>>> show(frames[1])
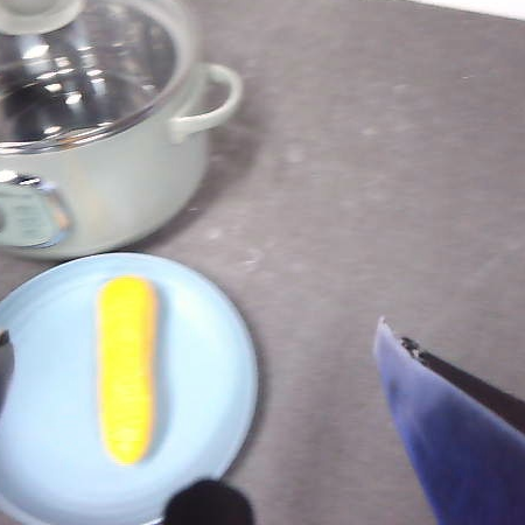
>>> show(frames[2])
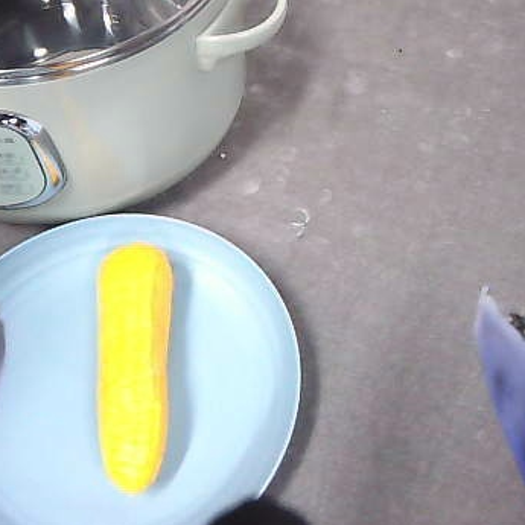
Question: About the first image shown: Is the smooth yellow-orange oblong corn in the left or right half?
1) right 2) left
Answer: 2

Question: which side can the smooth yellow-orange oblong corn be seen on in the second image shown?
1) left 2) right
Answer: 1

